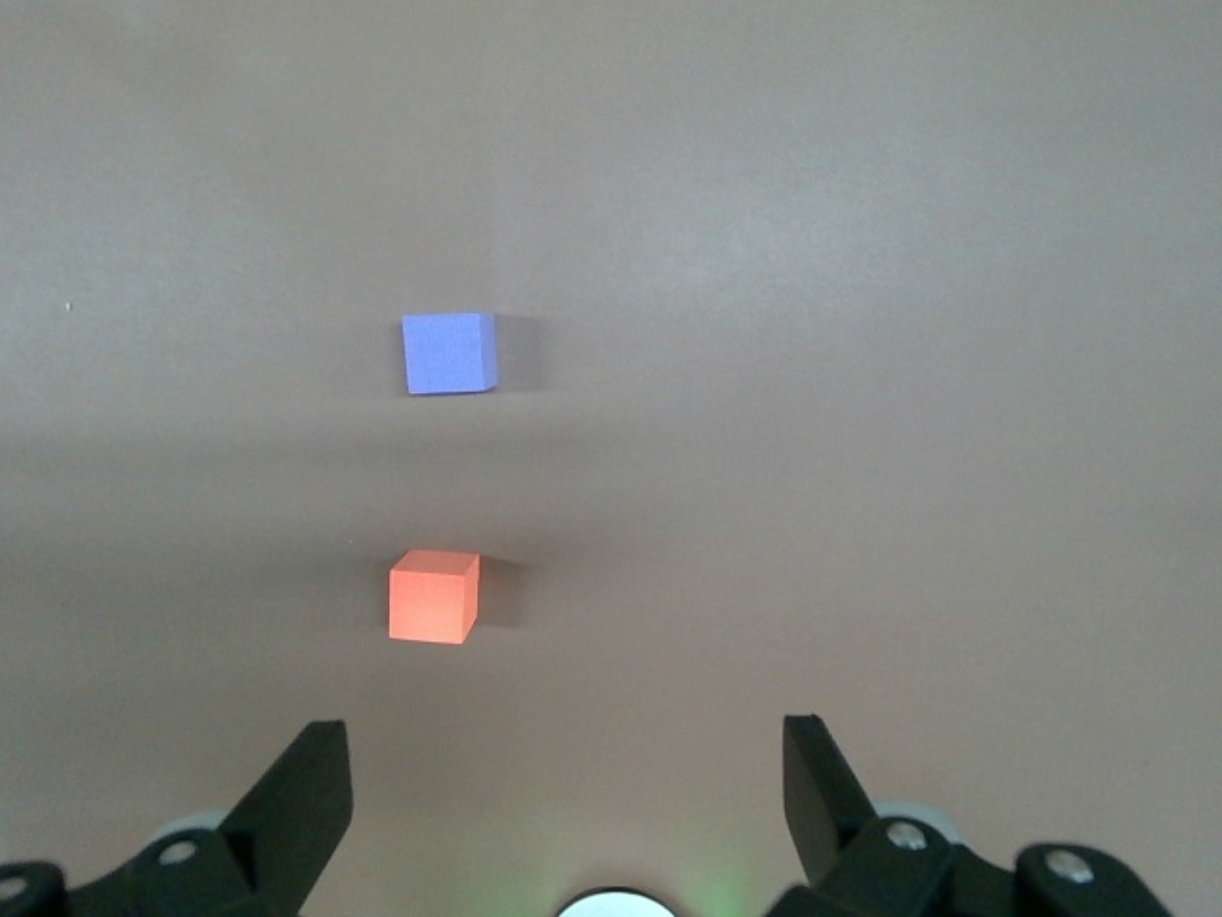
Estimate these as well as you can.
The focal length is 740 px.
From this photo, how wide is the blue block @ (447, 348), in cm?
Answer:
6.9
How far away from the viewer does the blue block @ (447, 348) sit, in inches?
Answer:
22.3
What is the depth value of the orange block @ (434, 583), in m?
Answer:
0.604
